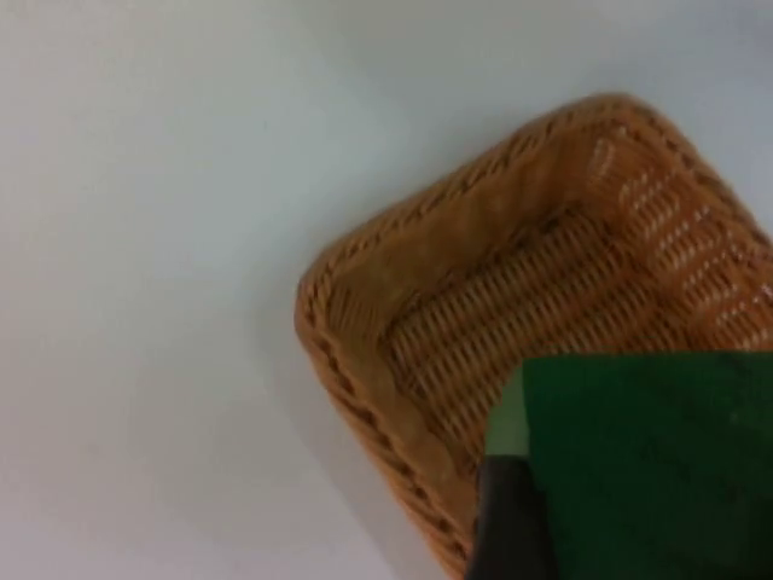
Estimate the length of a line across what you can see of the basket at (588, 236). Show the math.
True size ≈ 19.5 cm
Edges: (359, 438), (715, 174)
Apparent size = √((715 − 359)² + (438 − 174)²) = 443 px
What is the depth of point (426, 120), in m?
0.398
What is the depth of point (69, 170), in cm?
37.8
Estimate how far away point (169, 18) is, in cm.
40.2
